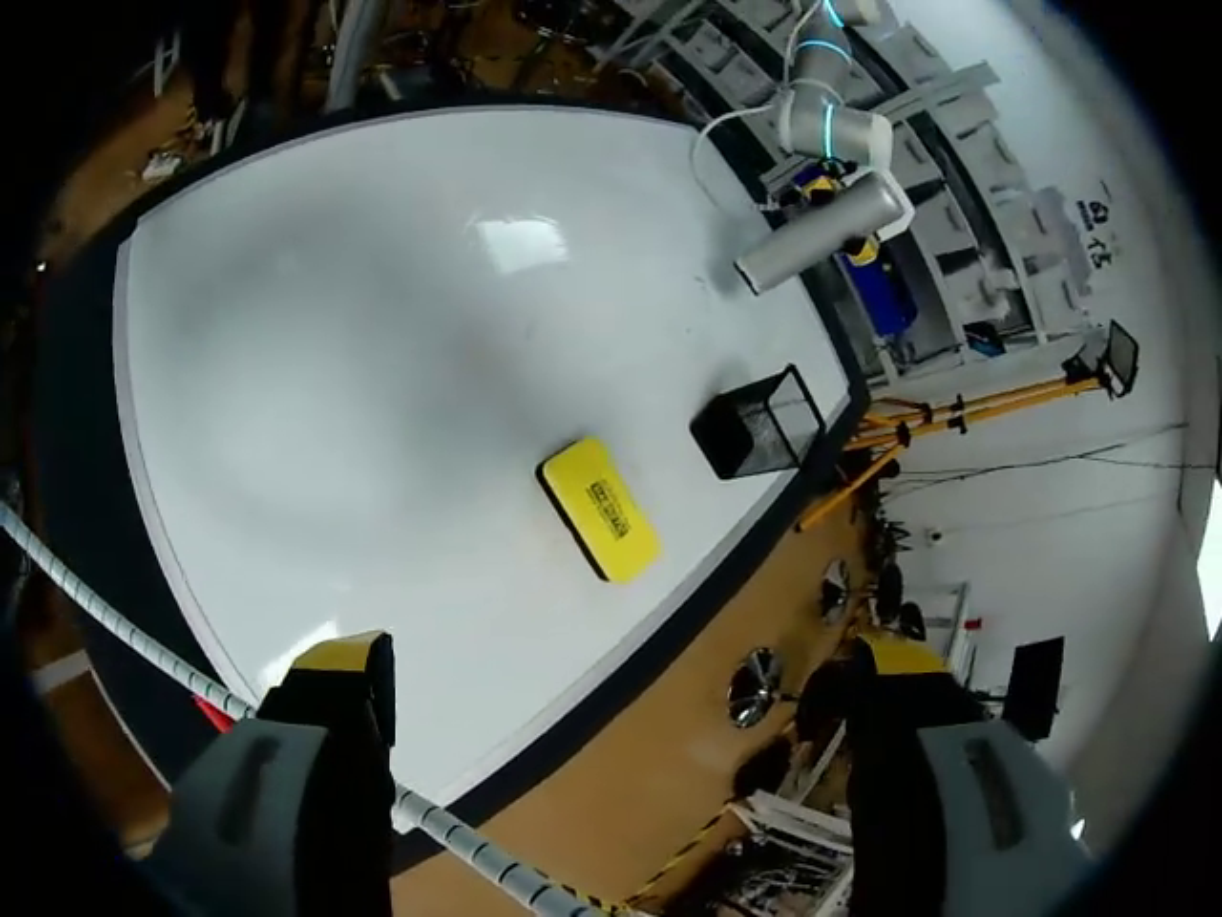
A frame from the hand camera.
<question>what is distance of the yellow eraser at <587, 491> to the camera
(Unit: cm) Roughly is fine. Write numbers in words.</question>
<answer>twenty-nine centimetres</answer>
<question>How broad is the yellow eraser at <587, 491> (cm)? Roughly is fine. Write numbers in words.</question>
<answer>five centimetres</answer>
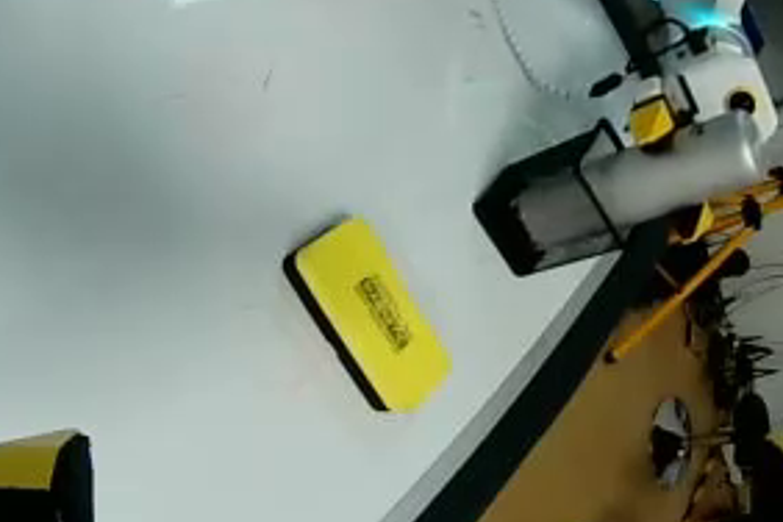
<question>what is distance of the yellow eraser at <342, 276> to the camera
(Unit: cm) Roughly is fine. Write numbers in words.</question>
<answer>thirty-one centimetres</answer>
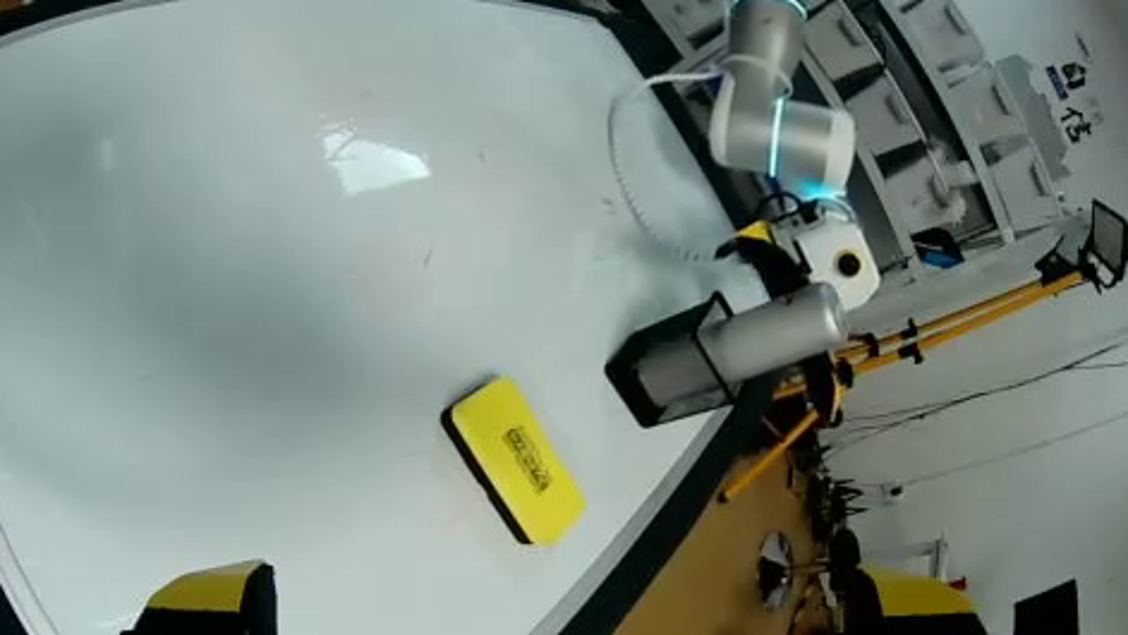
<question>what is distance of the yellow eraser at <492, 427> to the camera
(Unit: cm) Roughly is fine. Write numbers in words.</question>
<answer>thirty-one centimetres</answer>
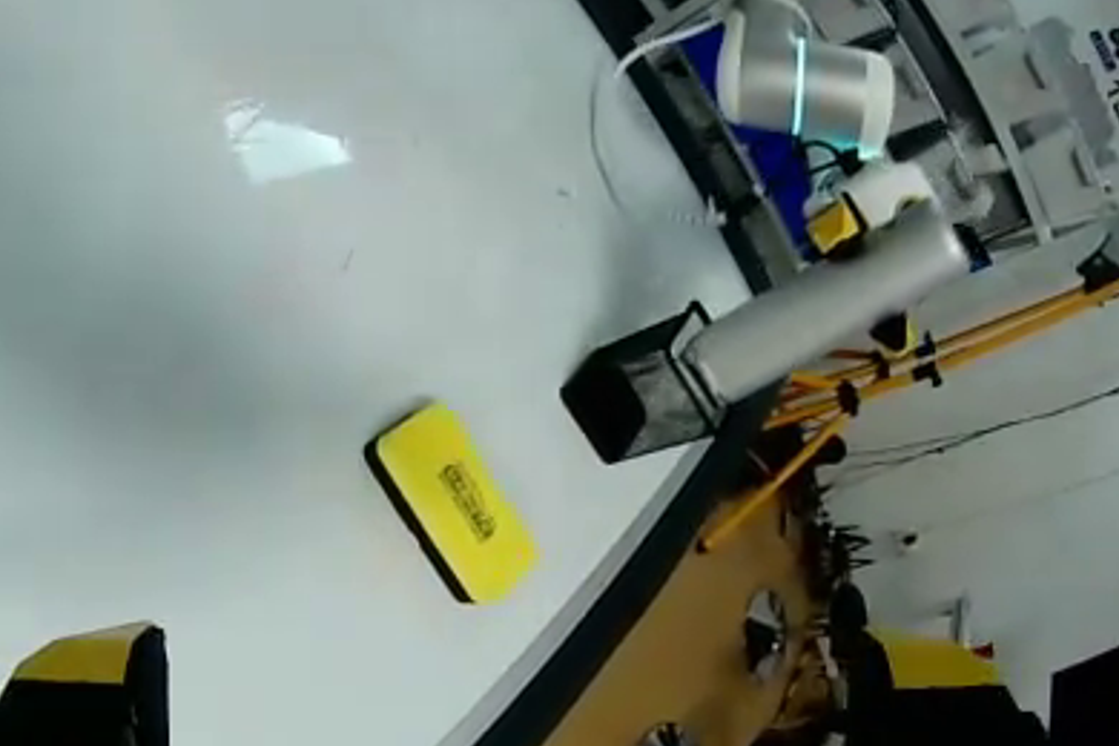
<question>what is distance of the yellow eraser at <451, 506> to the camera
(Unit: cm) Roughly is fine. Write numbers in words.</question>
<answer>thirty-one centimetres</answer>
